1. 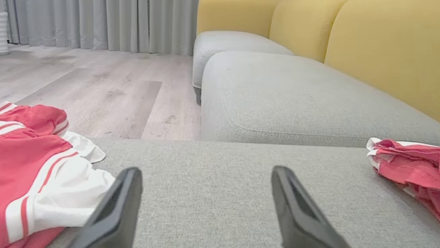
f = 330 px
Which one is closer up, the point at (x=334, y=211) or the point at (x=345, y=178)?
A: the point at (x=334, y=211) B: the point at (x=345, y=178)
A
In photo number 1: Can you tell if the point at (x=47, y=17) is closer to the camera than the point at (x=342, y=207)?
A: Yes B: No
B
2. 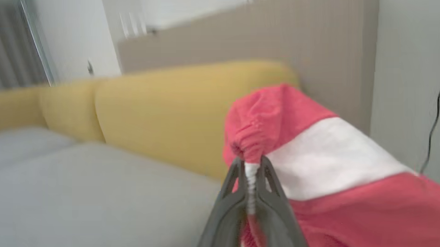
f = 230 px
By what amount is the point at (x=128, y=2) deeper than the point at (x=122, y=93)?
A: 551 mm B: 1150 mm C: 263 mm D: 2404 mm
A
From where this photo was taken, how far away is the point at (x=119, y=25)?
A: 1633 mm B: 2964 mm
A
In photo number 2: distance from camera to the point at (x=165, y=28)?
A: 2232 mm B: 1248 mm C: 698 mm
B
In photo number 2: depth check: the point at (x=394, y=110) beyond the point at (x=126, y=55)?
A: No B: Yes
A
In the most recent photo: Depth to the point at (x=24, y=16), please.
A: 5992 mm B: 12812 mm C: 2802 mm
C
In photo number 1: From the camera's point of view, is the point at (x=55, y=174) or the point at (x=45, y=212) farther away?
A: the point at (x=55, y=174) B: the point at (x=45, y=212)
A
